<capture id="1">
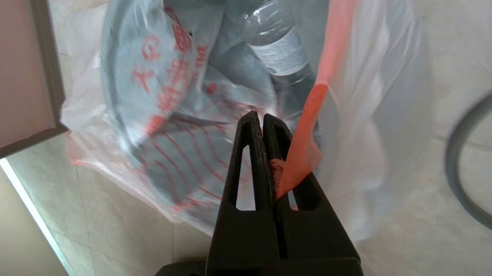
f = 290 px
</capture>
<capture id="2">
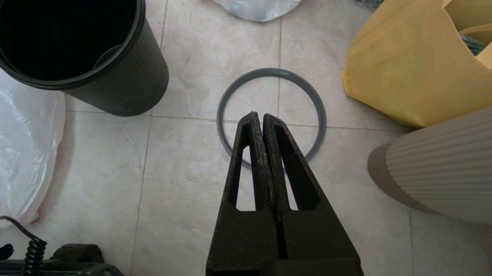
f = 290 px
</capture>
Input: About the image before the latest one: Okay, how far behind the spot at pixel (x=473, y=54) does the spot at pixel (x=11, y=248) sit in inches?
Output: about 19.4 inches
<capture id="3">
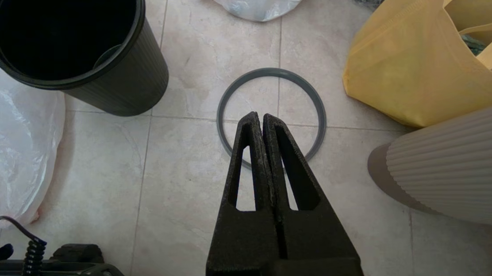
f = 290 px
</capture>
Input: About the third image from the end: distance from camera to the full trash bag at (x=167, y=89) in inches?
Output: about 9.3 inches
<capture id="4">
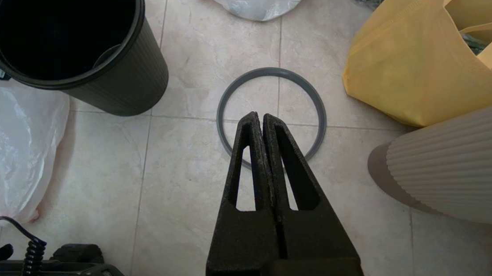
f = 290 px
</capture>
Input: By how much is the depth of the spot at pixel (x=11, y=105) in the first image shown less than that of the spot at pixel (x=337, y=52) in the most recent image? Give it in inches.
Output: 6.3 inches
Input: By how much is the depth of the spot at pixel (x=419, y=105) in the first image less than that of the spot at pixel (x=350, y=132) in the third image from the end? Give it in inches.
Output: 10.7 inches
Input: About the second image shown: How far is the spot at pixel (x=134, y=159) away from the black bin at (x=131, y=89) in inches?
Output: about 7.7 inches
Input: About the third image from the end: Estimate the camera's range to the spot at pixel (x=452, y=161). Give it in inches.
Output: about 16.2 inches
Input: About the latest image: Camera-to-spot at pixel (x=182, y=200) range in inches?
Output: about 25.3 inches
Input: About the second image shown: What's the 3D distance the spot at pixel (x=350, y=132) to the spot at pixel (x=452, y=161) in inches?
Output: about 11.0 inches
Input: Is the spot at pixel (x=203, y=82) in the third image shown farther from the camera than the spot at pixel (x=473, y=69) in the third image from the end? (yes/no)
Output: yes
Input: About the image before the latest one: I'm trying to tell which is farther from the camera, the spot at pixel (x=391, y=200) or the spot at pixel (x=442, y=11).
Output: the spot at pixel (x=391, y=200)
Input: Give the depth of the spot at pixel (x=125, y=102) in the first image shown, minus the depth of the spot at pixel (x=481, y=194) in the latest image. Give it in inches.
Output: -5.8 inches
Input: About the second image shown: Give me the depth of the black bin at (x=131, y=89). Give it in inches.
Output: about 21.0 inches
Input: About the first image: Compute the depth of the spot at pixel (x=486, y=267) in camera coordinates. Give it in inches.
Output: about 18.5 inches
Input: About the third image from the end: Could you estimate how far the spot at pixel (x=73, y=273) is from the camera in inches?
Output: about 15.5 inches
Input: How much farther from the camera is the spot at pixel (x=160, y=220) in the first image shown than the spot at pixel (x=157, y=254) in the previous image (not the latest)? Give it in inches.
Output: 4.1 inches
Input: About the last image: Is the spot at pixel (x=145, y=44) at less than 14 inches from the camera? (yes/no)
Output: no
